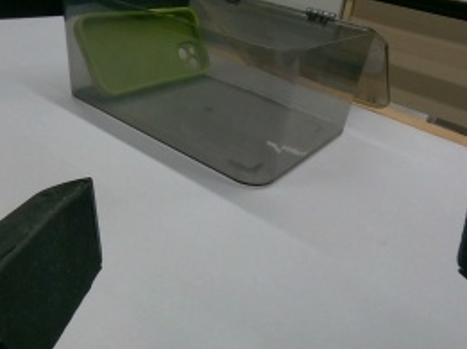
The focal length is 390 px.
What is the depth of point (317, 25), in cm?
37.5
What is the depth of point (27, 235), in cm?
6.6
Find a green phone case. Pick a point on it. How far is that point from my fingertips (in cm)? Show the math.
Where the fingertips would meet: at (275, 197), depth ≈ 11.2 cm
Green phone case: at (138, 49), depth ≈ 29.0 cm
Forward = object depth - fingertip depth = 29.0 - 11.2 = 17.8 cm
Right of the fingertips ≈ -8.8 cm
Down from the fingertips ≈ -9.8 cm
Total distance = sqrt(forward^2 + right^2 + down^2) = sqrt(17.8^2 + (-8.8)^2 + (-9.8)^2) = 22.1 cm
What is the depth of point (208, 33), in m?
0.247
